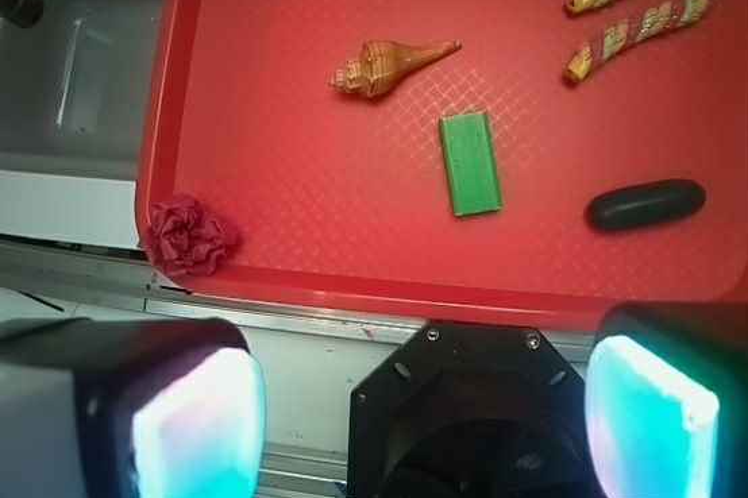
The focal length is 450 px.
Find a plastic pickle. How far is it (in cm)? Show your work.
Position in the image: (646, 204)
Edges: (586, 217), (705, 193)
Size in the image = √((705 − 586)² + (217 − 193)²) = 121 px
Real size ≈ 7.5 cm
Distance = focal length × real size ÷ size in the image = 450 × 7.5 ÷ 121 = 27.9 cm
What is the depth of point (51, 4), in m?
0.31
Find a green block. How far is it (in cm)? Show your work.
Position in the image: (470, 163)
Edges: (462, 113), (478, 213)
Size in the image = √((478 − 462)² + (213 − 113)²) = 101 px
Real size ≈ 6.2 cm
Distance = focal length × real size ÷ size in the image = 450 × 6.2 ÷ 101 = 27.6 cm
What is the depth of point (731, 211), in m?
0.28
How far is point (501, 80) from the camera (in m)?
0.29
